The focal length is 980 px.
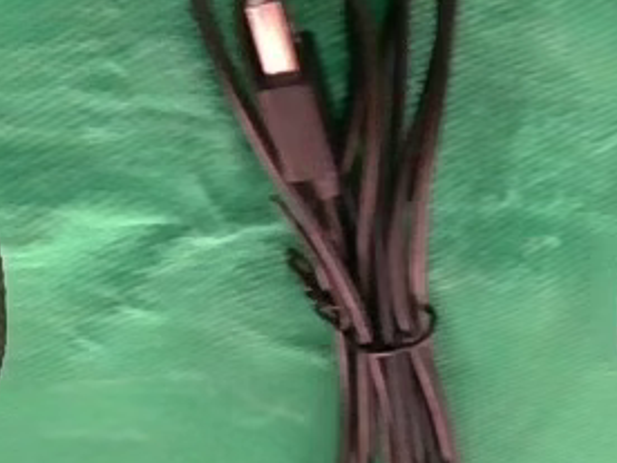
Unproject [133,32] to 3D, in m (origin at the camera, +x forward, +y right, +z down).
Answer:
(0.159, -0.029, -0.033)

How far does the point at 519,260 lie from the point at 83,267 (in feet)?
0.265

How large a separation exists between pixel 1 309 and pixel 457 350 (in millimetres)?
90

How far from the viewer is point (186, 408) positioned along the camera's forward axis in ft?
0.639

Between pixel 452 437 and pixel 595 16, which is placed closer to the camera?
pixel 595 16

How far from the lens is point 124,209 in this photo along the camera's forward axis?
0.569 ft

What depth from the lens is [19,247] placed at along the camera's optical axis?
0.175 metres

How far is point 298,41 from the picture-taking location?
0.158 metres

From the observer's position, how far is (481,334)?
191 millimetres

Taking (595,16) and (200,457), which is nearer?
(595,16)

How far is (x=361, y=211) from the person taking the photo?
0.169 m

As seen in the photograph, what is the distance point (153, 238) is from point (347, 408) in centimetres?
5.2

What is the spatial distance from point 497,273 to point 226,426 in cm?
6.2

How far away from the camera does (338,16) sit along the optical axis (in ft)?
0.525

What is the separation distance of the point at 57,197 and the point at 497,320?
0.086 m

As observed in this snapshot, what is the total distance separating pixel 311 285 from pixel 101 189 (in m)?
0.042

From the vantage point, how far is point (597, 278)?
0.615 ft

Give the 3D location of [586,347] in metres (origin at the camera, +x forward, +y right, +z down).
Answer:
(0.195, 0.054, 0.023)

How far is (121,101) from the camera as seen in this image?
164mm

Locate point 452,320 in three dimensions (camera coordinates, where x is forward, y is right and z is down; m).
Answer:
(0.189, 0.027, 0.017)
